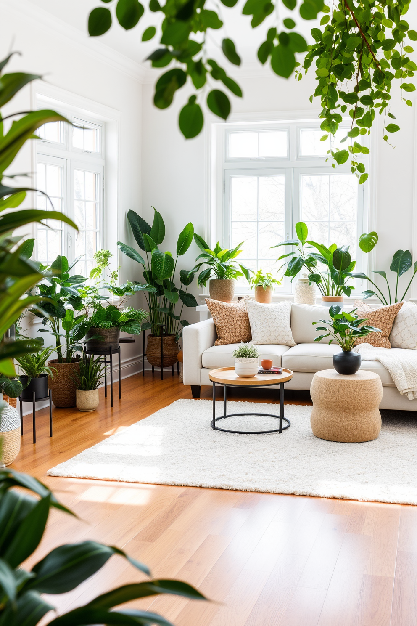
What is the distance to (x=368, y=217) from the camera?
5.90 metres

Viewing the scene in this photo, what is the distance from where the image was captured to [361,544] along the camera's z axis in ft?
8.29

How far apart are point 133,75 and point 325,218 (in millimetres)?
2501

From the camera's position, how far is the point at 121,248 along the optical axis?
237 inches

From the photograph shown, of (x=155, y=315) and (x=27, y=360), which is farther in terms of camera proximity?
(x=155, y=315)

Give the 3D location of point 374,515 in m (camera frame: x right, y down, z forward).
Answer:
(0.78, 0.95, 2.82)

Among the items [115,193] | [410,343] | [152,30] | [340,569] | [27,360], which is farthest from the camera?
[115,193]

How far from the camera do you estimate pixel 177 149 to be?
6.46 metres

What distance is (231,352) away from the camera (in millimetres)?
5125

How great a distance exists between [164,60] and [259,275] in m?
5.38

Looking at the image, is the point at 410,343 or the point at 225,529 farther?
the point at 410,343

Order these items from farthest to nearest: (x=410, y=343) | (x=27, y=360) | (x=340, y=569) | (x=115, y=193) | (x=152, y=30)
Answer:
1. (x=115, y=193)
2. (x=410, y=343)
3. (x=27, y=360)
4. (x=340, y=569)
5. (x=152, y=30)

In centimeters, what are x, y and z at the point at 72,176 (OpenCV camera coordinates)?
(-123, -123, 543)

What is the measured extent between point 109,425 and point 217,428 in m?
0.82

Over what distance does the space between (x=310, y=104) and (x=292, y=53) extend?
5657mm

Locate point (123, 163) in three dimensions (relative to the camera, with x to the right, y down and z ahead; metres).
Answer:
(-0.87, -1.54, 6.20)

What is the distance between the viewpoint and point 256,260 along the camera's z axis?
6.52 m

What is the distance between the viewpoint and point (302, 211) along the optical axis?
250 inches

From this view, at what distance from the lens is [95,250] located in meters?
5.99

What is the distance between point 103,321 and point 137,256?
141 cm

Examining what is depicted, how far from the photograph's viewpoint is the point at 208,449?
147 inches

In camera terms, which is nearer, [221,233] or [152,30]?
[152,30]

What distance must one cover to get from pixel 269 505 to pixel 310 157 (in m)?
4.27
